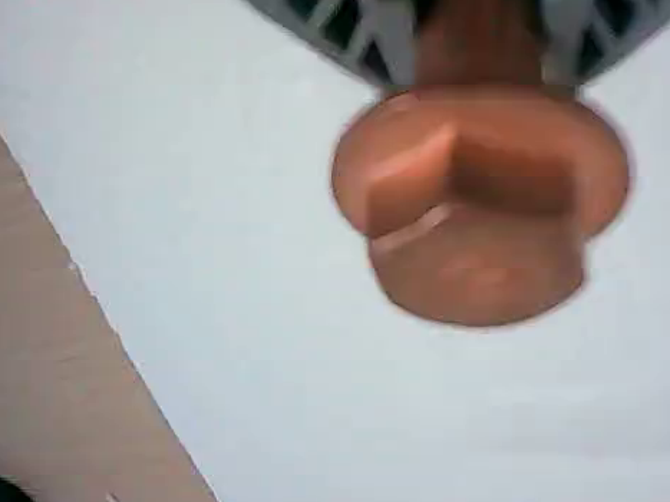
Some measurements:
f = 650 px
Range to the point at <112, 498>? 23.3cm
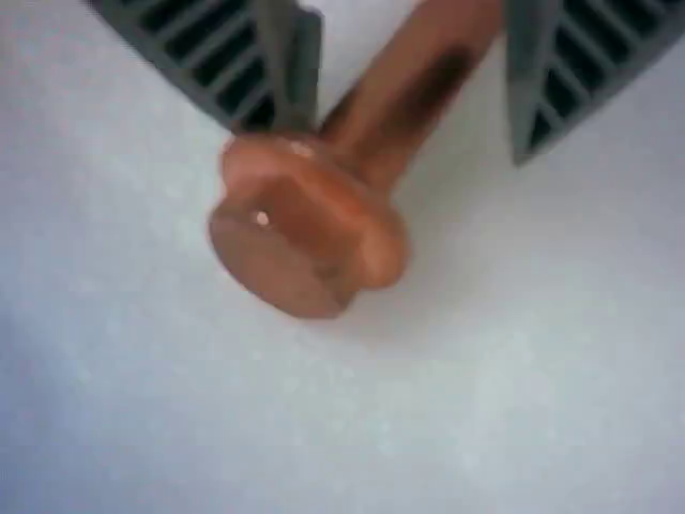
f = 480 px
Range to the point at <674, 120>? 11.9cm
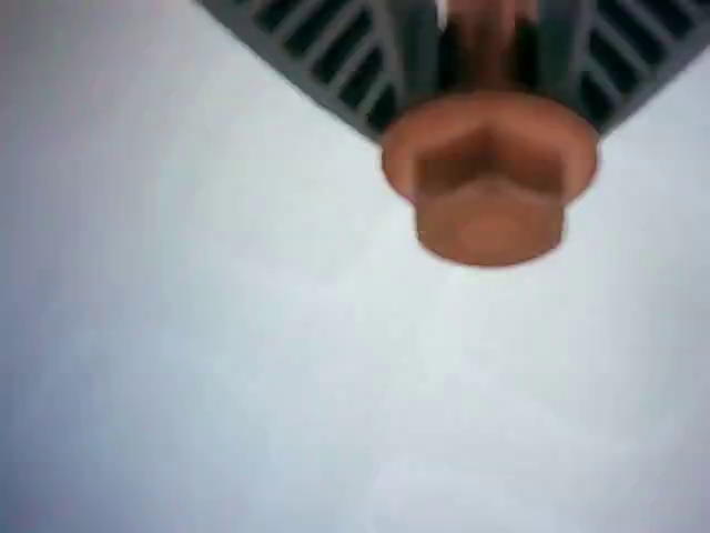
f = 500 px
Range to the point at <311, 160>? 20.9cm
